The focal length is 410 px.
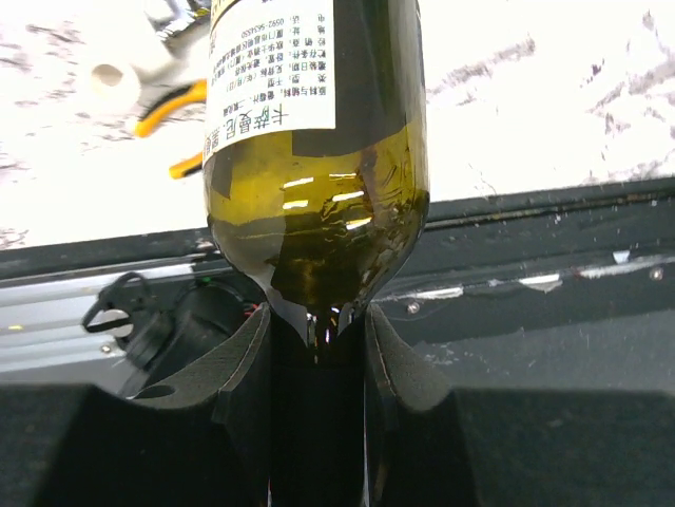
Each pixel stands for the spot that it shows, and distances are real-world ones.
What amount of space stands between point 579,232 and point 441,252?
0.13 m

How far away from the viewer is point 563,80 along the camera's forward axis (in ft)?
1.05

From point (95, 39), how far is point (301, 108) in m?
0.27

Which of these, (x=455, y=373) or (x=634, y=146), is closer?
(x=634, y=146)

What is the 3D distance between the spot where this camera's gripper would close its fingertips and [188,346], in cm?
14.2

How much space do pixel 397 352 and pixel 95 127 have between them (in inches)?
12.64

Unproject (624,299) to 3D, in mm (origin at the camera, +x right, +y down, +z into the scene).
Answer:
(286, 41, 413)

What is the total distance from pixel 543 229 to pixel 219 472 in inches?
14.92

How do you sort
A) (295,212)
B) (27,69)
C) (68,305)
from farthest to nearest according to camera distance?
(68,305)
(27,69)
(295,212)

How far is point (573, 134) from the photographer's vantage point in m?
0.34

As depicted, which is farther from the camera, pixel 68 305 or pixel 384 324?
pixel 68 305

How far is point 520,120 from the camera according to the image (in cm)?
33.2

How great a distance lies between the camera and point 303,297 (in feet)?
0.38

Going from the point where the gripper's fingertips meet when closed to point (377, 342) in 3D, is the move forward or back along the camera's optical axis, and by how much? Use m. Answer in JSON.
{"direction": "back", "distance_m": 0.046}

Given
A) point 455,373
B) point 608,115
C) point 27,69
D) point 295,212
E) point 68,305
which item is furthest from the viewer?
point 455,373

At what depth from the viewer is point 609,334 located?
1.414ft

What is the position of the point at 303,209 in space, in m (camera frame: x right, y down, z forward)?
(-0.010, -0.012, 0.105)

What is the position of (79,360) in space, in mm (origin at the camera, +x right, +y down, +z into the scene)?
(-260, 102, 407)

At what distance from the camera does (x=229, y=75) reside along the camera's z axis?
0.380 ft

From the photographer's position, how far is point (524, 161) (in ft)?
1.14

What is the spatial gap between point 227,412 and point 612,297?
1.483ft

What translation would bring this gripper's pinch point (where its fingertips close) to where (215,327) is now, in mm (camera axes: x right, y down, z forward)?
(-83, 31, 146)

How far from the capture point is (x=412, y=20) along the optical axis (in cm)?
12.7

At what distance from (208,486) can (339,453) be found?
62mm

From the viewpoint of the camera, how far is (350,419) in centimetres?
11.7

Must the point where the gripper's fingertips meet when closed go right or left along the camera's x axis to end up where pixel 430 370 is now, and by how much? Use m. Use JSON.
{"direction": "right", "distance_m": 0.026}

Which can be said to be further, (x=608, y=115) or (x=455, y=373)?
(x=455, y=373)
